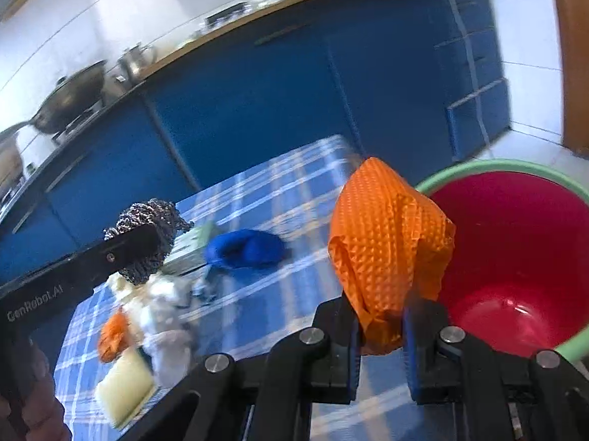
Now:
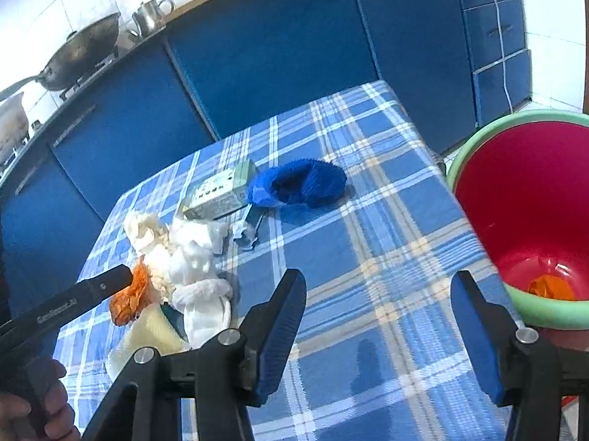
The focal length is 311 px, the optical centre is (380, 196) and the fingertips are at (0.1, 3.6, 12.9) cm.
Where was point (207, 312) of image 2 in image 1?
[171, 358]
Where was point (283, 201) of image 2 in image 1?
[231, 266]
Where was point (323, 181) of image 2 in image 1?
[261, 249]
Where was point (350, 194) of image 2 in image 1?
[290, 257]
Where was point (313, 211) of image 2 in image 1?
[258, 272]
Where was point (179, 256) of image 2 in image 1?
[150, 309]
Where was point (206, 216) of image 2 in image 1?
[176, 271]
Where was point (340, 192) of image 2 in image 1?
[280, 257]
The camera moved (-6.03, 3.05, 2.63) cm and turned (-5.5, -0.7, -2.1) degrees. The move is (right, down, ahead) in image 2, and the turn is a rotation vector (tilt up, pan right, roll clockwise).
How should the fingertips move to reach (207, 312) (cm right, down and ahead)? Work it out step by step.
Match in image 1: (171, 358)
Lens distortion: too large to triangulate
Depth by eye ≈ 18.9 cm
Right of the camera ≈ -12.5 cm
Down from the camera ≈ 8.4 cm
Offset = (right, down, depth) − fingertips = (-12.5, 8.4, 18.9) − (0.1, 3.6, 12.9) = (-12.6, 4.8, 6.0) cm
Between the fingers? no
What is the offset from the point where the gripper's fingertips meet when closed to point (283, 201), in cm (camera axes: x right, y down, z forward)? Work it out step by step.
Match in image 1: (231, 266)
Lens distortion: too large to triangulate
Depth by eye ≈ 24.3 cm
Right of the camera ≈ -7.8 cm
Down from the camera ≈ 0.5 cm
Offset = (right, down, depth) − fingertips = (-7.8, 0.5, 24.3) − (0.1, 3.6, 12.9) = (-7.9, -3.1, 11.4) cm
Between the fingers? no
